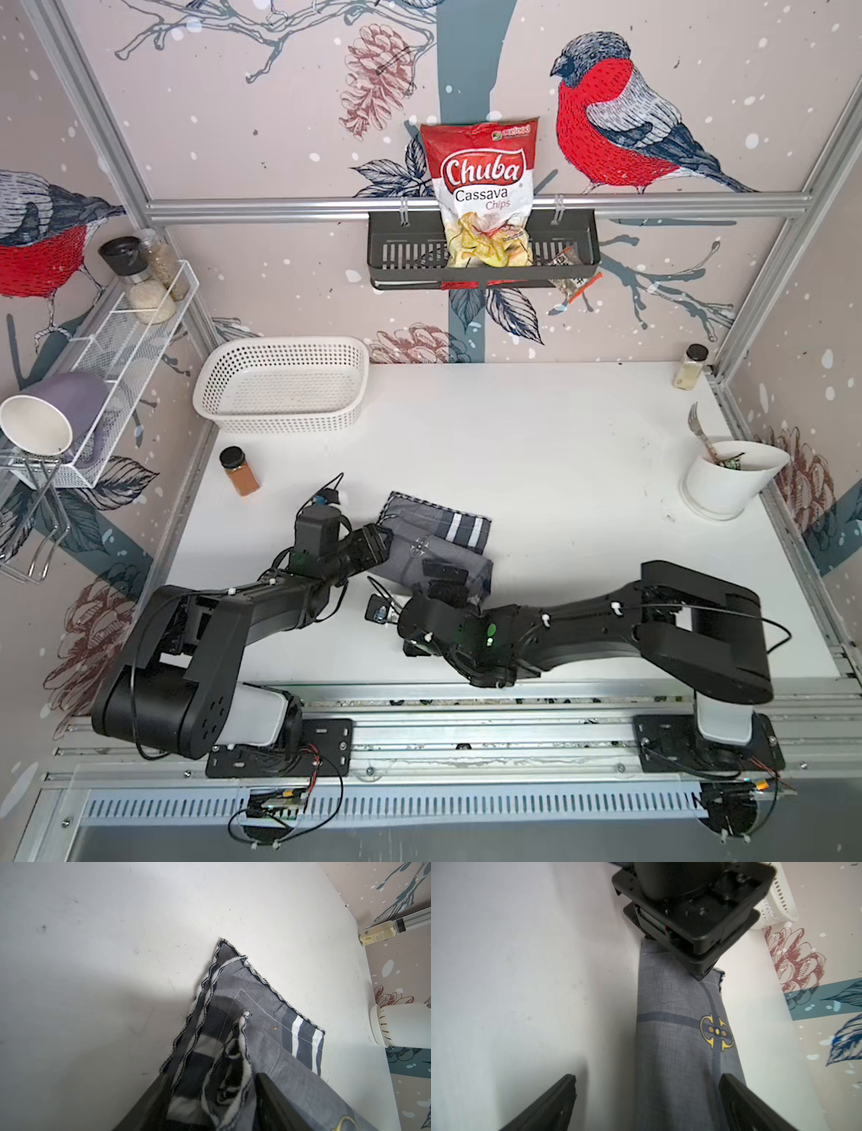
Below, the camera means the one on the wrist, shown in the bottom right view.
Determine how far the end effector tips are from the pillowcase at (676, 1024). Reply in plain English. The pillowcase at (676, 1024) is located 49 mm from the end effector's fingertips.
